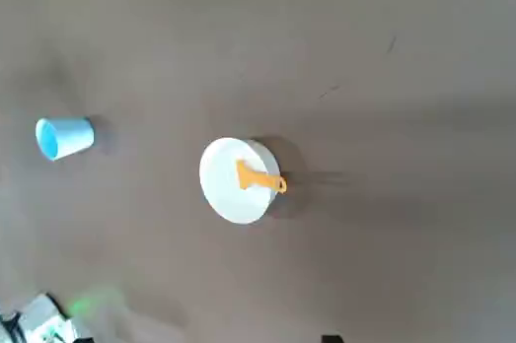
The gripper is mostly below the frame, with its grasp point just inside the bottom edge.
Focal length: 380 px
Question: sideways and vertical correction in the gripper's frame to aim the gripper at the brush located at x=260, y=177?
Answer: 4 cm right and 5 cm up

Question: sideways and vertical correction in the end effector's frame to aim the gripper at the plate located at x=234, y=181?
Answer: 1 cm right and 4 cm up

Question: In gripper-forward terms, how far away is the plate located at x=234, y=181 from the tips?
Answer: 39 cm

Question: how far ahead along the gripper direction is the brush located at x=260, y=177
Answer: 34 cm

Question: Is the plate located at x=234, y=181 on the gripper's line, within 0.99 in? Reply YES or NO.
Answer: NO

